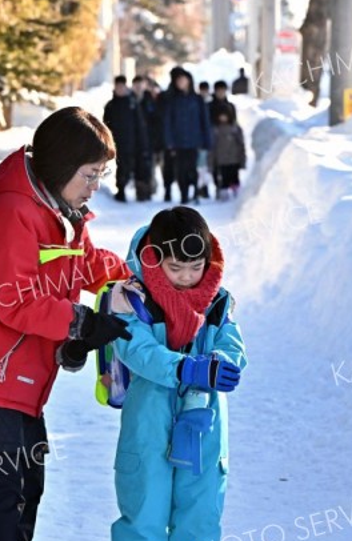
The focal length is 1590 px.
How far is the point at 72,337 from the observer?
441cm

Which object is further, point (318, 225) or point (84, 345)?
point (318, 225)

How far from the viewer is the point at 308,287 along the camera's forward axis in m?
10.6

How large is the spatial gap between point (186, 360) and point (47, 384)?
1.36ft

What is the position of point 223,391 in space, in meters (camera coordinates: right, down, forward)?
(0.14, 0.35, 4.55)

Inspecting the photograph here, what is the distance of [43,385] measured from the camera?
4.58m

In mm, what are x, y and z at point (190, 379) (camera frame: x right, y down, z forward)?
(40, 308, 4512)

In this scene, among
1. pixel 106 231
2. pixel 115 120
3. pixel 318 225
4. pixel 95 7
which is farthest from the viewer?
pixel 95 7

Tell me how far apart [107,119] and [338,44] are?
425 centimetres

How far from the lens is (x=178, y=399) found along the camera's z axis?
15.5ft

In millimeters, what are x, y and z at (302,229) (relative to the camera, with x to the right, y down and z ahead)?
(939, -303, 11887)

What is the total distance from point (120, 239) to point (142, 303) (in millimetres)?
10902

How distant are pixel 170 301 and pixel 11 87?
12.3 metres

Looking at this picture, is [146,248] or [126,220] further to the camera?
[126,220]

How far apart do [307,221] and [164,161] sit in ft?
28.3

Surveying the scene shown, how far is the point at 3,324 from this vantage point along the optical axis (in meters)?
4.44

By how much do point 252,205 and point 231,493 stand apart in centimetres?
909

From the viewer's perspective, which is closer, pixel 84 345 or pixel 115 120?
pixel 84 345

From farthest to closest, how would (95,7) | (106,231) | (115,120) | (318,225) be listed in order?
(95,7), (115,120), (106,231), (318,225)

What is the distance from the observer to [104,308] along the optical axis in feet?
15.3

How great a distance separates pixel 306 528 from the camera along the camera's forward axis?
6.29 m

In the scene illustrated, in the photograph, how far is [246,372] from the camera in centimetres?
929

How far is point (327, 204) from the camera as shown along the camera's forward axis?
468 inches
